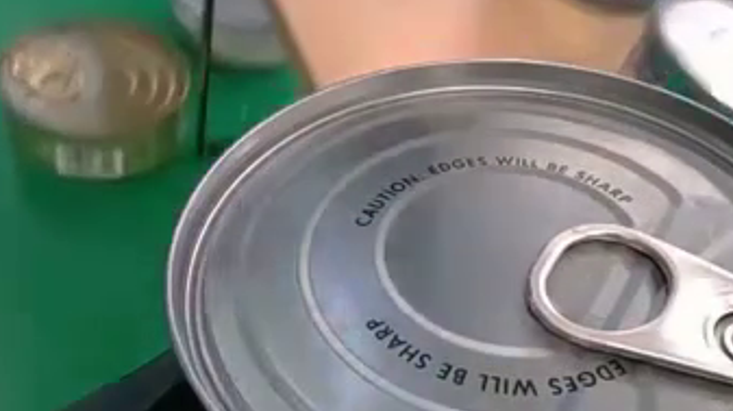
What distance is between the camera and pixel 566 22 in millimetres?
269

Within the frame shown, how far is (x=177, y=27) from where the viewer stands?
45.3cm

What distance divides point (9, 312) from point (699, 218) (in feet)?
0.972

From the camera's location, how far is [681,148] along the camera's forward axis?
10.0 centimetres

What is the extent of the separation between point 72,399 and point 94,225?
0.295ft

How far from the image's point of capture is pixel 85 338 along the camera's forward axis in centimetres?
30.9

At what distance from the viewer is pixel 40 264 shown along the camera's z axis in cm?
33.0

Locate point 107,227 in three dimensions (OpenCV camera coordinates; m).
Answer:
(-0.121, 0.011, 0.349)

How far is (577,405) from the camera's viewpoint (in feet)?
0.233

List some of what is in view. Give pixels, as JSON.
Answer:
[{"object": "pull ring", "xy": [686, 314]}]

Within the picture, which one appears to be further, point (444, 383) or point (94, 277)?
point (94, 277)

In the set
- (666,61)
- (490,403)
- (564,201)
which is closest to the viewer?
(490,403)

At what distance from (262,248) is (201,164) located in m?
0.302

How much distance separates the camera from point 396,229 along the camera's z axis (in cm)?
9.4

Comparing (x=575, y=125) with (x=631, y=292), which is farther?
(x=575, y=125)

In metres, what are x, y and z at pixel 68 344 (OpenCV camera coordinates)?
(-0.123, 0.059, 0.306)

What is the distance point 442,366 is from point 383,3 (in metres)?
0.199

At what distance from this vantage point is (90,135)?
346mm
